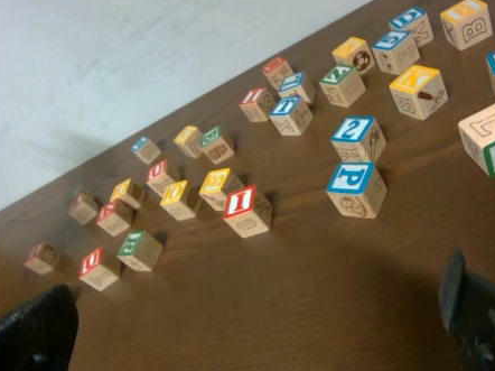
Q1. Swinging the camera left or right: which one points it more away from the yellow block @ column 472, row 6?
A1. Left

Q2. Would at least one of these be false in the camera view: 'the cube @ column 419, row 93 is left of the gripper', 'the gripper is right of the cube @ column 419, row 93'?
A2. Yes

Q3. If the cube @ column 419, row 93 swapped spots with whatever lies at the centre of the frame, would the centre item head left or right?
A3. Right

